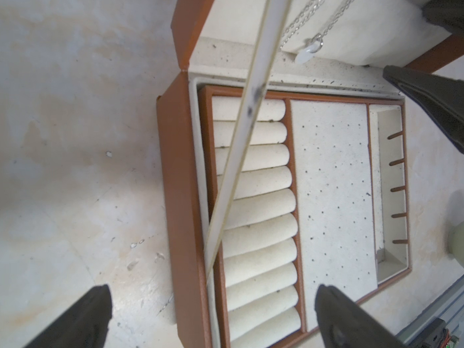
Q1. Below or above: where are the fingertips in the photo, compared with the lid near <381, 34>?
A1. In the photo, the fingertips are below the lid near <381, 34>.

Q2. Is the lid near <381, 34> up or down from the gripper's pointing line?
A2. The gripper should go up.

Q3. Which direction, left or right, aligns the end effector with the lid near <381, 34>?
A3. Right, judging by the image.

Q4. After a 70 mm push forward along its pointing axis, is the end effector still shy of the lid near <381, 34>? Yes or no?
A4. Yes

